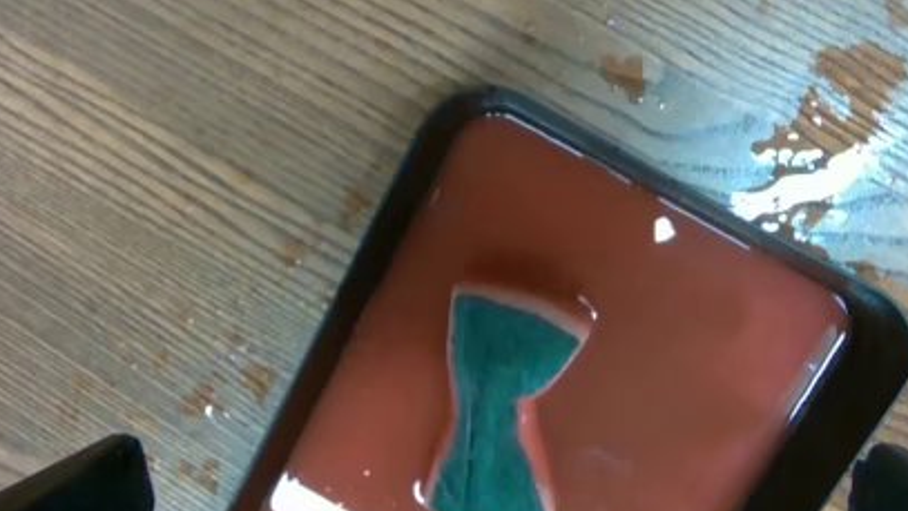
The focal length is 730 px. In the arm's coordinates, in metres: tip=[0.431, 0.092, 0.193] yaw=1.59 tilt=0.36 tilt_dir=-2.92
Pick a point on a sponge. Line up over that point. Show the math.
Sponge: pixel (516, 331)
Where the gripper would land: (537, 257)
Gap right in the image ≈ -0.007 m
Gap up in the image ≈ -0.024 m
Image right, in the arm's axes = (cos(yaw), sin(yaw)) = (cos(1.59), sin(1.59)) = (-0.019, 1.000)
Image up, in the arm's axes = (-sin(yaw), cos(yaw)) = (-1.000, -0.019)
Move = gap right * image right + gap up * image up = -0.007 * (-0.019, 1.000) + (-0.024) * (-1.000, -0.019) = (0.024, -0.007) m
Goal = tip + move = (0.431, 0.092) + (0.024, -0.007) = (0.455, 0.085) m
Distance to move = sqrt(0.024^2 + (-0.007)^2) = 0.025 m
Lined up before moving (within 0.02 m)? 0.025 >= 0.02, so no
